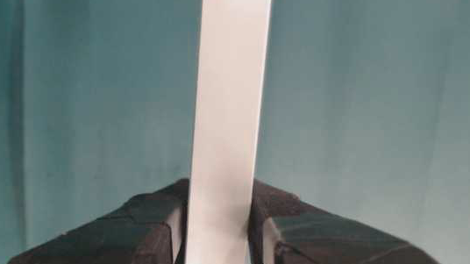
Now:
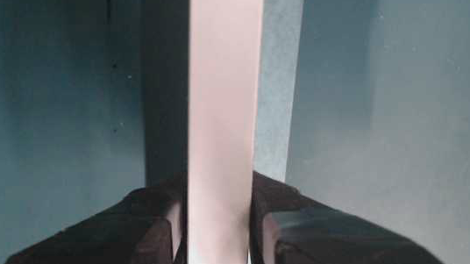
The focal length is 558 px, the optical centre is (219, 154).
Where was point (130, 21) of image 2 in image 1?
hidden
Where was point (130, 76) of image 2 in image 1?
hidden
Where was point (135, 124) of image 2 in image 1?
hidden
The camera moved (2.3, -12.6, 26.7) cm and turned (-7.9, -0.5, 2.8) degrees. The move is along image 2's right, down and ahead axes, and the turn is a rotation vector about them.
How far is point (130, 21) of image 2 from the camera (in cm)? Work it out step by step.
Same point in image 1: hidden, so can't triangulate
Depth ~ 17.2 cm
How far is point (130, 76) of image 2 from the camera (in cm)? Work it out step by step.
Same point in image 1: hidden, so can't triangulate
Depth ~ 17.8 cm
